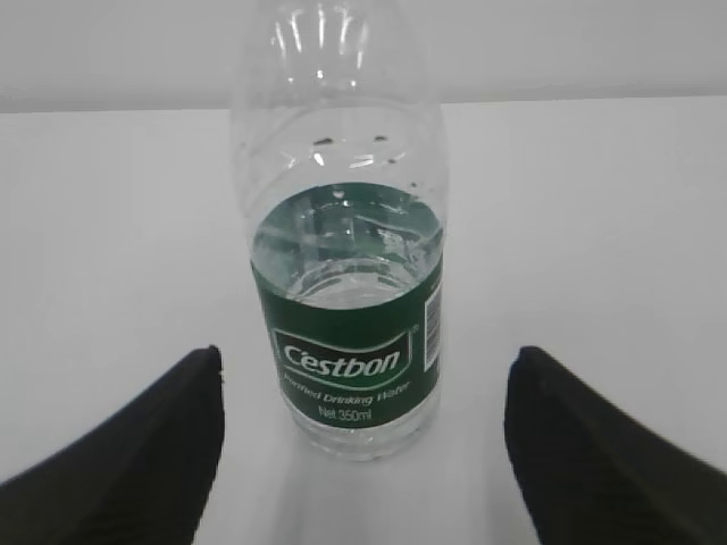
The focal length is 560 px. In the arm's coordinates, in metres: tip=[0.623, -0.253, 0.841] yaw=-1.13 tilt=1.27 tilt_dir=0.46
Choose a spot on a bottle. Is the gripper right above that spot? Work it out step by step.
Bottle: at (365, 93)
Going straight down, the gripper lands at: (374, 529)
Gap right in the picture ≈ 0.005 m
Gap up in the picture ≈ 0.337 m
Picture right, in the arm's axes = (cos(yaw), sin(yaw)) = (cos(-1.13), sin(-1.13)) = (0.427, -0.904)
Picture up, in the arm's axes = (-sin(yaw), cos(yaw)) = (0.904, 0.427)
Move = gap right × picture right + gap up × picture up = 0.005 × (0.427, -0.904) + 0.337 × (0.904, 0.427) = (0.307, 0.139) m
New position = tip + move = (0.623, -0.253) + (0.307, 0.139) = (0.930, -0.114) m
Length of the move = √(0.307² + 0.139²) = 0.337 m
Lined up (within 0.02 m)? 0.337 ≥ 0.02, so no
